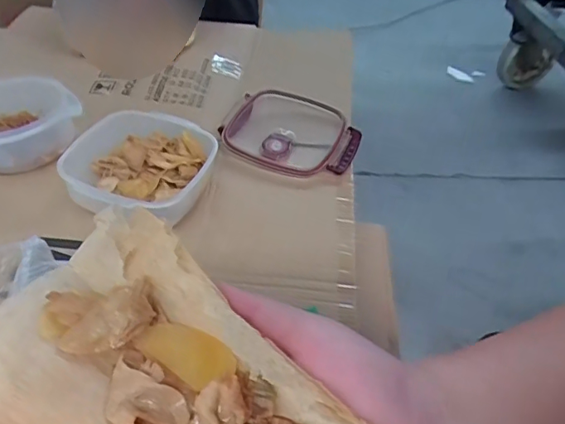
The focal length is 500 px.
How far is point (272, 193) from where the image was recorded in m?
0.63

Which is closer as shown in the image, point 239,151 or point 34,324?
point 34,324

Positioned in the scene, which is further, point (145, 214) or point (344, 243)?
point (344, 243)

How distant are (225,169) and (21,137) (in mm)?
247

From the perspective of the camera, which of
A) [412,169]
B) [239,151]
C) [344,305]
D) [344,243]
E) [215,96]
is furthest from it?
[412,169]

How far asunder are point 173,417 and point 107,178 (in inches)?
16.68

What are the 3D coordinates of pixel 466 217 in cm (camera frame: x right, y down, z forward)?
(46.7, 1.4, 126.6)

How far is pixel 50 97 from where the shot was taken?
2.149 ft

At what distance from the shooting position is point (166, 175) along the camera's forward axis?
59.3cm

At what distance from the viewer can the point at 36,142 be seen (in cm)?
60.9

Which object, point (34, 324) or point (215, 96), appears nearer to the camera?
point (34, 324)

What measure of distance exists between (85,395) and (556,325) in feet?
0.90

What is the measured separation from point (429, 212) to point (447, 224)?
0.189ft

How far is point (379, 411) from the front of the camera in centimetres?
22.5

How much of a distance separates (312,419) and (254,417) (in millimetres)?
26

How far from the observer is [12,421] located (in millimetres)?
198

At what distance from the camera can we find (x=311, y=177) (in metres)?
0.66

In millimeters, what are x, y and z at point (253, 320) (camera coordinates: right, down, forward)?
(-14, 52, 242)

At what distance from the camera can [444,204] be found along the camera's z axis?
50.41 inches

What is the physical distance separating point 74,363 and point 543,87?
1.85m

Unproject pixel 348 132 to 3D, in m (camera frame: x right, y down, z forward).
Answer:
(0.092, -0.112, 0.698)

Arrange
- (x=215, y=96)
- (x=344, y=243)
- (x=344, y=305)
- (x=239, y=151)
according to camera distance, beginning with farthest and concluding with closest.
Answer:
(x=215, y=96) → (x=239, y=151) → (x=344, y=243) → (x=344, y=305)

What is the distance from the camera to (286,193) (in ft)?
2.09
